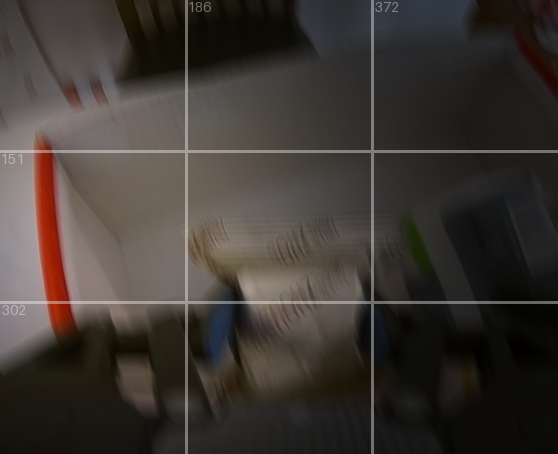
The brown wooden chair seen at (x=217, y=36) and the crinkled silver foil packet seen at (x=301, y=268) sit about 800 mm from each other.
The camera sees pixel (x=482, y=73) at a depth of 214 mm.
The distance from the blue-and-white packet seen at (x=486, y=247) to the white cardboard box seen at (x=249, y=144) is 133 mm.
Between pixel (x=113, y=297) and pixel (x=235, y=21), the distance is 817 mm.
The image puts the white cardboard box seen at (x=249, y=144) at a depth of 208 mm.
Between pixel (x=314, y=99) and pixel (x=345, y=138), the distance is 51 mm.
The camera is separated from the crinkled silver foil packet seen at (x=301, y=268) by 148 mm.
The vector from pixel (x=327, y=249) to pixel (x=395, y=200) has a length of 127 mm.
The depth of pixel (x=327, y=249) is 152 mm.
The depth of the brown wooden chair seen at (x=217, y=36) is 794 mm.
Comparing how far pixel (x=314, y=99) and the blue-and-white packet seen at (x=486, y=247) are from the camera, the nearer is the blue-and-white packet seen at (x=486, y=247).
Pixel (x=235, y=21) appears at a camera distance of 819 mm.
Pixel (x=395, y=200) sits 260 mm from the camera.
